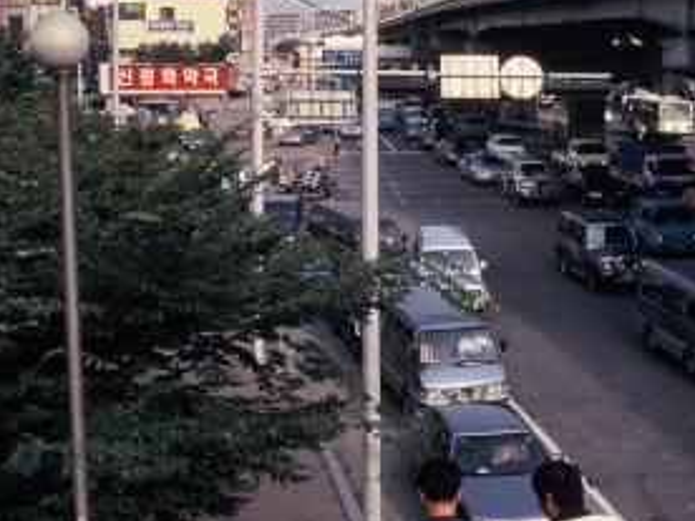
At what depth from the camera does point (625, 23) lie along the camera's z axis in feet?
154

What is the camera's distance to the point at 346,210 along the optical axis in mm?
35144

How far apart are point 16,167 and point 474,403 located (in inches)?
349

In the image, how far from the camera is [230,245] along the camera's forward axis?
39.0ft

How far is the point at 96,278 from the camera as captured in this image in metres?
10.7

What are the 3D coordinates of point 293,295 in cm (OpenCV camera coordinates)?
(-48, 31, 1180)

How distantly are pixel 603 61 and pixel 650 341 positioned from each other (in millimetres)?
43615

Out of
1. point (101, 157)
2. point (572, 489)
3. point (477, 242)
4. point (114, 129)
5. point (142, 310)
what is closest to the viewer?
point (572, 489)

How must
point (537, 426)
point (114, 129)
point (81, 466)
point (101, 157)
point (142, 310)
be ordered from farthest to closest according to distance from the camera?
point (537, 426) > point (114, 129) > point (101, 157) > point (142, 310) > point (81, 466)

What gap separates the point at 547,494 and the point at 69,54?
4462 millimetres

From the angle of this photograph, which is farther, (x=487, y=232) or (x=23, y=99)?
(x=487, y=232)

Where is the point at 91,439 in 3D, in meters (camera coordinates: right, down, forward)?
(-1.87, 1.30, 9.76)

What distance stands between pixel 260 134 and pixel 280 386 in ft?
42.3

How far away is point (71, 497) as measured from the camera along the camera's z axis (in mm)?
9341

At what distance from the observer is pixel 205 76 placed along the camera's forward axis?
31.0 metres

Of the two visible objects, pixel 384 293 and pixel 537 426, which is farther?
pixel 537 426

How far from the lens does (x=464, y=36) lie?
240 feet

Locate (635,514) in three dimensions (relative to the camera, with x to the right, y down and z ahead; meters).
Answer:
(3.90, 3.44, 17.70)

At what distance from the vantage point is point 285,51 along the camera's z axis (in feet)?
201

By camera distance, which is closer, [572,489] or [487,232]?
[572,489]

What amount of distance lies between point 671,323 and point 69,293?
1911cm

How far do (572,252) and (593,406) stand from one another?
11.9 meters

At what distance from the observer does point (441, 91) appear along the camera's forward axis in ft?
89.3
